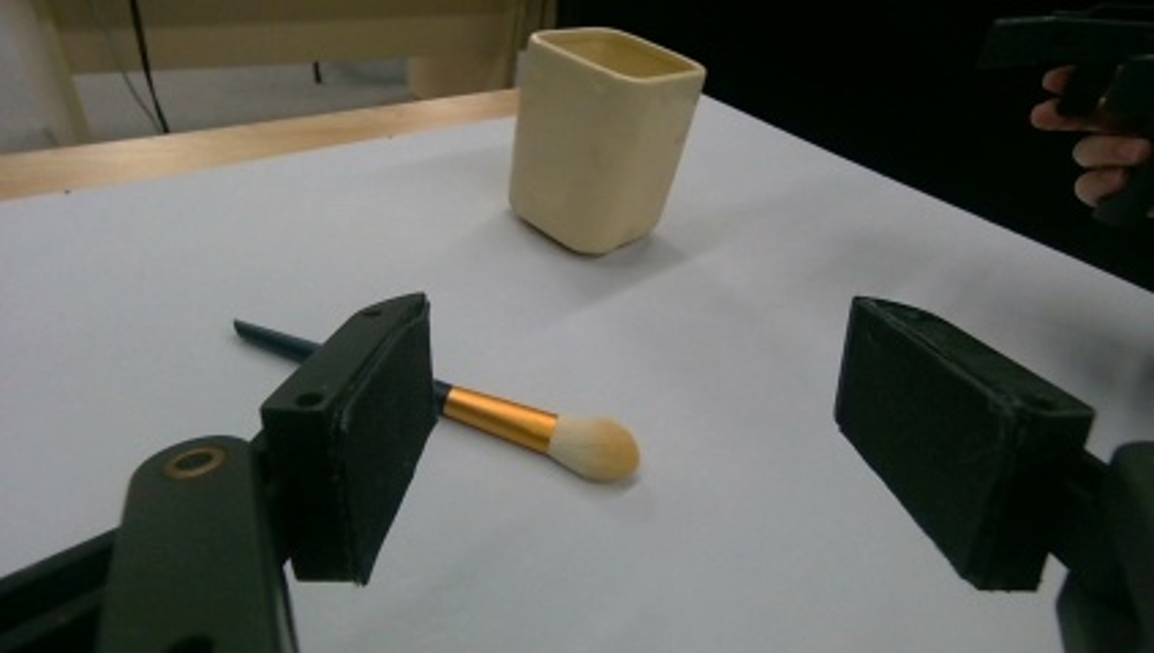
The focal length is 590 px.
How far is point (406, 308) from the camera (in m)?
0.092
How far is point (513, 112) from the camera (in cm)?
58.2
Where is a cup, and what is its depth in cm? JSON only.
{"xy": [611, 88], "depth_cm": 29.8}
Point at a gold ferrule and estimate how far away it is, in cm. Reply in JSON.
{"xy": [502, 417], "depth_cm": 24.2}
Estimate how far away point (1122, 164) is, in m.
0.357
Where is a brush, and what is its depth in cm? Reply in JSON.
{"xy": [586, 442], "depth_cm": 23.4}
